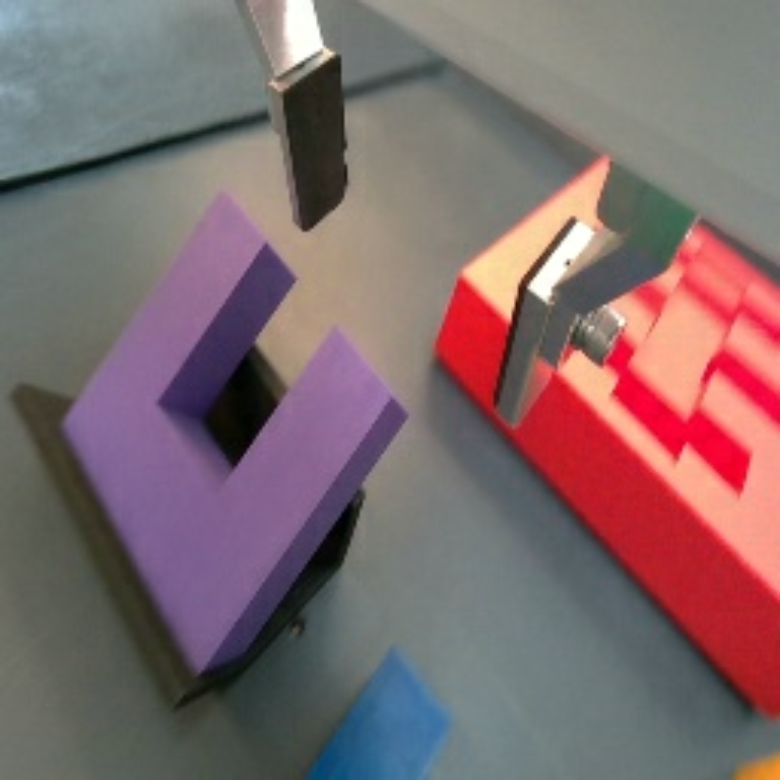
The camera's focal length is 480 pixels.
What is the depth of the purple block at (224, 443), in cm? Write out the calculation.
Physical size ≈ 10.6 cm
Edges: (104, 360), (335, 520)
Size in the image = √((335 - 104)² + (520 - 360)²) = 281 px
Depth = focal length · physical size / size in the image = 480 · 10.6 / 281 = 18.1 cm
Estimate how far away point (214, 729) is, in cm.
18.1
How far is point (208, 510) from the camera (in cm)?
17.0
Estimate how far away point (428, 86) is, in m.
0.52
